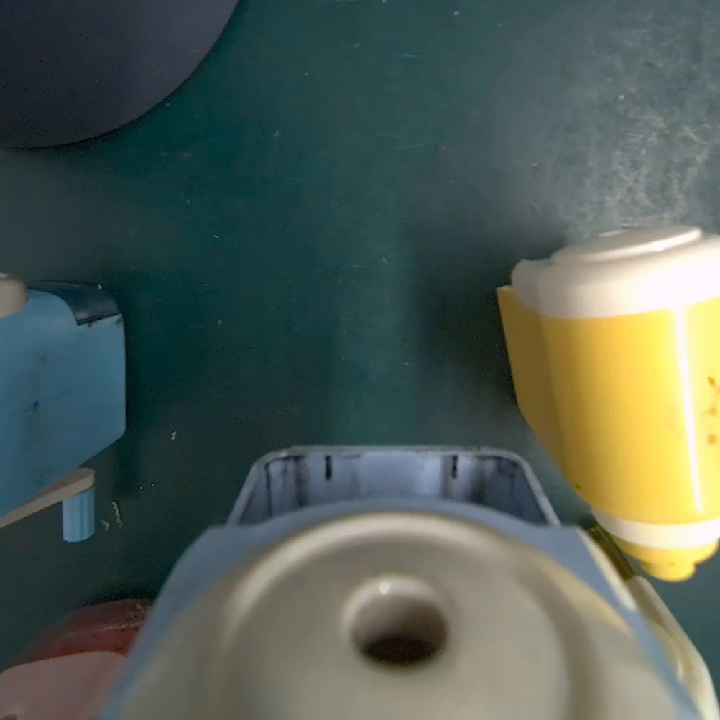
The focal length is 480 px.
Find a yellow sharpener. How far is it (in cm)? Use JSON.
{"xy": [622, 316], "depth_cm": 10.8}
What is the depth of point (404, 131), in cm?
18.4
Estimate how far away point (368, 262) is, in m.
0.190
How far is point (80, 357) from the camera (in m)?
0.166
